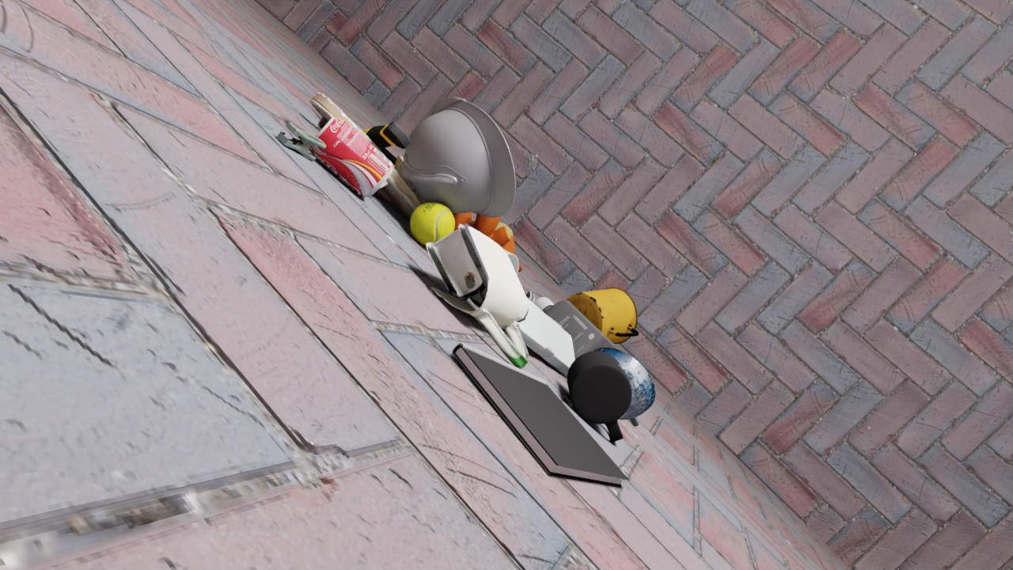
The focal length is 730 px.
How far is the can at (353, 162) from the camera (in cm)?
98.4
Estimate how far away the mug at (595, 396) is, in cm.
95.7
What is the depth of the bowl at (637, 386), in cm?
104.0
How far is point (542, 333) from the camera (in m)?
1.027
